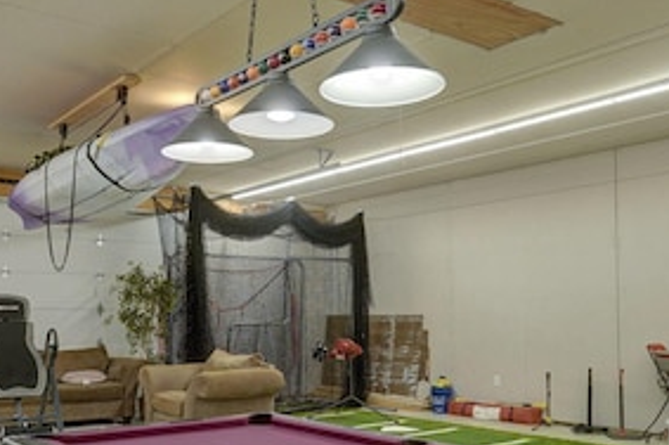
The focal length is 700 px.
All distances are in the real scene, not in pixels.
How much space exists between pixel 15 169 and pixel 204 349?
3347 mm

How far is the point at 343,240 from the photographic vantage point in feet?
31.5

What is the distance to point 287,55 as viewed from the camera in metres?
2.90

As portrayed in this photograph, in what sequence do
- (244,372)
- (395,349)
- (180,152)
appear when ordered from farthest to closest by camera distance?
(395,349) > (244,372) > (180,152)

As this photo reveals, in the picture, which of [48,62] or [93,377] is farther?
[93,377]

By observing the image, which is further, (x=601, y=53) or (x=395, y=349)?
(x=395, y=349)

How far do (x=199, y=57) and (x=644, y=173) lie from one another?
16.0 ft

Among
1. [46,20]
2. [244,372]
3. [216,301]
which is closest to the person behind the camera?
[46,20]

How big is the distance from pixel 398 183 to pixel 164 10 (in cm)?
563

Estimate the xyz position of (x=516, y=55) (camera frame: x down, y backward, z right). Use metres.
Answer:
(-1.13, -5.05, 1.26)

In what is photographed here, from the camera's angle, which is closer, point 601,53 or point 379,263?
point 601,53

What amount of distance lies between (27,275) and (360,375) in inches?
176

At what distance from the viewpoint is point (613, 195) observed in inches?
303

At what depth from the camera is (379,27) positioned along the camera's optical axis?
102 inches

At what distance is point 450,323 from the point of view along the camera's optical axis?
30.1 ft

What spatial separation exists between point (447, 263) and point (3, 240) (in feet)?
18.3

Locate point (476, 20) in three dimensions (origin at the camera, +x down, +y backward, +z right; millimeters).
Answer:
(-1191, -4408, 852)

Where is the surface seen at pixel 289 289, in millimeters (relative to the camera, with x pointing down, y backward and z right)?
(929, -9189, -603)

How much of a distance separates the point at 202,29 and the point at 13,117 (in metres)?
2.79

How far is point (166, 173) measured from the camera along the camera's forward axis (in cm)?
519

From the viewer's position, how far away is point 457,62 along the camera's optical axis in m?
5.17

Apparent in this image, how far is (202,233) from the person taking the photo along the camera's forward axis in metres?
7.67

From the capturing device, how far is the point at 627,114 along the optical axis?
6.44m
